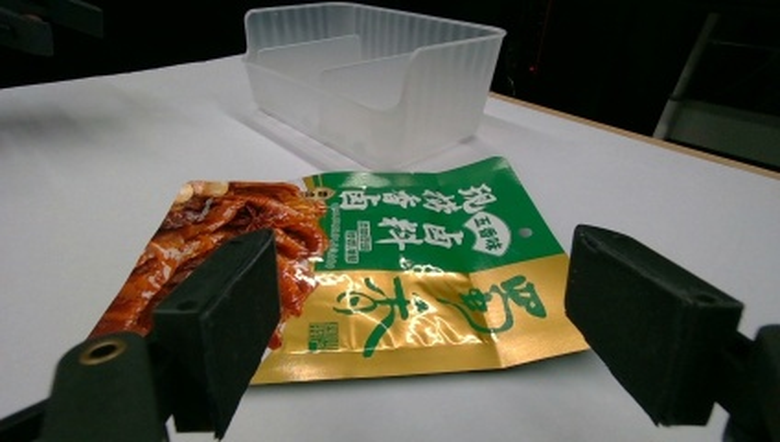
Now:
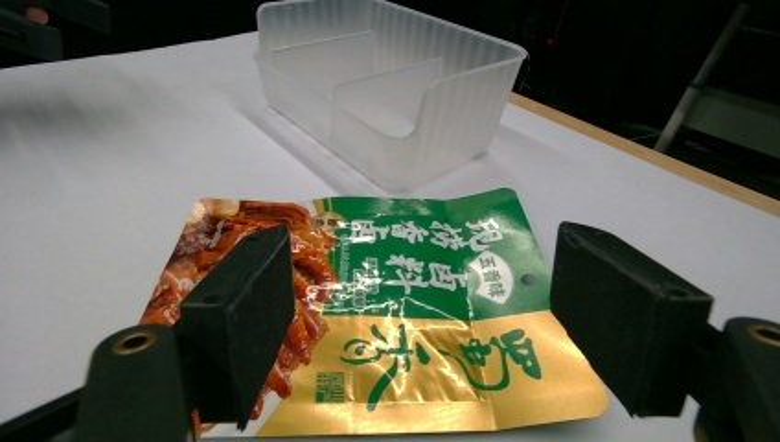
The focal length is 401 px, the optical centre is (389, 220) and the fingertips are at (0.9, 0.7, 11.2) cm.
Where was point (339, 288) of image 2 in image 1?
[331, 247]
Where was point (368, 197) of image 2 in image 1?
[358, 172]
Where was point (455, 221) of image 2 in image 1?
[447, 190]
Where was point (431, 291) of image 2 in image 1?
[426, 248]
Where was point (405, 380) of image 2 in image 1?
[403, 327]
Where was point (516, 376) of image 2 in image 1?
[519, 317]
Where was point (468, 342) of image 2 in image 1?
[467, 291]
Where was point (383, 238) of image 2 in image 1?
[375, 205]
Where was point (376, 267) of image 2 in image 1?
[368, 229]
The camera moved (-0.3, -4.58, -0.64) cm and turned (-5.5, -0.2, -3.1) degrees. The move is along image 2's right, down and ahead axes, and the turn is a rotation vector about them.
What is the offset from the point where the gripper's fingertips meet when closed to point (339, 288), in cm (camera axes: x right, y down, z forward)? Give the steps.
In image 1: (331, 247)
Lens distortion: small
With the camera's turn undone = (331, 247) rotated by (5.5, 0.2, 3.1) degrees = (332, 205)
Shift in y = 205 − 288 = -83 px
Pixels from centre = 205 − 220 = -15 px
Depth = (focal length × move down − pixels from centre × move ahead) ÷ shift = (401 × (-4.58) − (-15) × (-0.64)) ÷ (-83) = (-1836.58 − 9.6) ÷ (-83) = -1846.18 ÷ (-83) = 22.2 cm
Right of the camera = (x − centre x) × depth ÷ focal length = (339 − 389) × 22.2 ÷ 401 = -2.8 cm
Down from the camera = (y − centre y) × depth ÷ focal length = (288 − 220) × 22.2 ÷ 401 = 3.8 cm
Offset = (right, down, depth) − fingertips = (-2.8, 3.8, 22.2) − (0.9, 0.7, 11.2) = (-3.7, 3.1, 11.0) cm
Between the fingers? no
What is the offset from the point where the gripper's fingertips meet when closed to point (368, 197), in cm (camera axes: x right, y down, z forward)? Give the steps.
In image 1: (358, 172)
Lens distortion: small
With the camera's turn undone = (358, 172) rotated by (5.5, 0.2, 3.1) degrees = (363, 131)
Shift in y = 131 − 197 = -66 px
Pixels from centre = 131 − 220 = -89 px
Depth = (focal length × move down − pixels from centre × move ahead) ÷ shift = (401 × (-4.58) − (-89) × (-0.64)) ÷ (-66) = (-1836.58 − 56.96) ÷ (-66) = -1893.54 ÷ (-66) = 28.7 cm
Right of the camera = (x − centre x) × depth ÷ focal length = (368 − 389) × 28.7 ÷ 401 = -1.5 cm
Down from the camera = (y − centre y) × depth ÷ focal length = (197 − 220) × 28.7 ÷ 401 = -1.6 cm
Offset = (right, down, depth) − fingertips = (-1.5, -1.6, 28.7) − (0.9, 0.7, 11.2) = (-2.4, -2.3, 17.5) cm
Between the fingers? no
